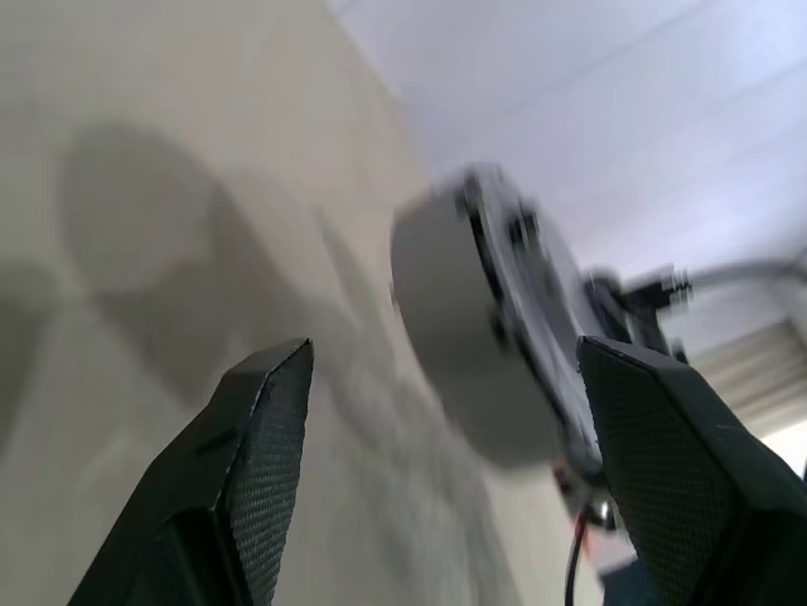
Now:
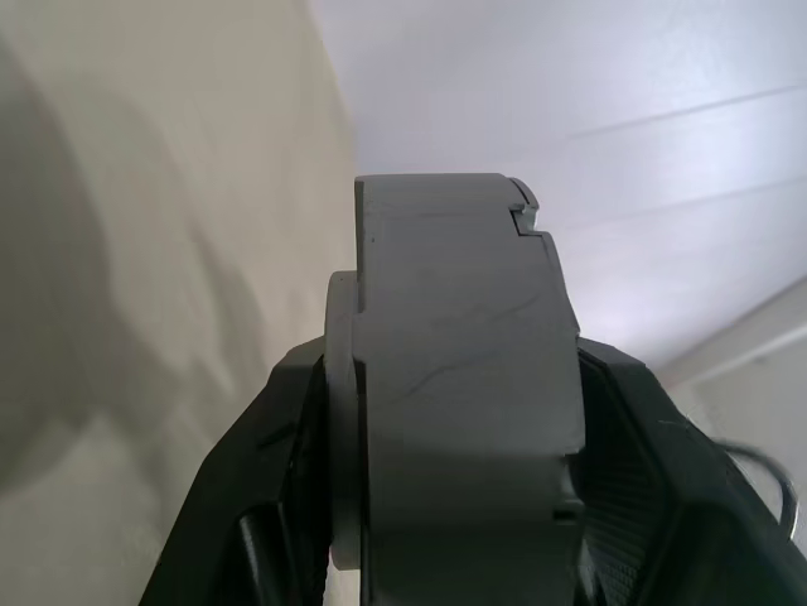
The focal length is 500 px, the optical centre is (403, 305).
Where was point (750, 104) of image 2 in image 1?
out of view
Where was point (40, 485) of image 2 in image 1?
hidden
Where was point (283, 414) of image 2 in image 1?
on the gripper
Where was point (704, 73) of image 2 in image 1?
out of view
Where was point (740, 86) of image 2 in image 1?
out of view
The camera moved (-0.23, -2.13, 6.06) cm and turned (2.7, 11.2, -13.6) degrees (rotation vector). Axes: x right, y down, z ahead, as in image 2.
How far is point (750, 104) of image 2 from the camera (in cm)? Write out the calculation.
Same point in image 1: out of view, so can't triangulate
Depth ≈ 72.1 cm
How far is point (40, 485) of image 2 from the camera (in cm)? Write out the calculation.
Same point in image 1: hidden, so can't triangulate
Depth ≈ 11.4 cm
